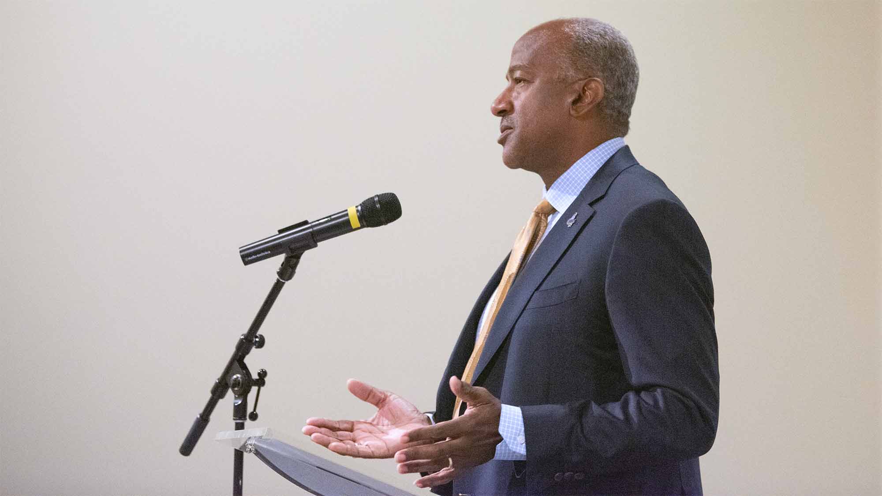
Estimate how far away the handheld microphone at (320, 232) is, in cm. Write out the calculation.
Edges: (240, 256), (401, 203)
Real span across the line of sight ≈ 24.9 cm
Span in the image = √((401 - 240)² + (256 - 203)²) = 169 px
Focal length ≈ 2900 px
Depth = focal length · real span / span in the image = 2900 · 24.9 / 169 = 427.3 cm
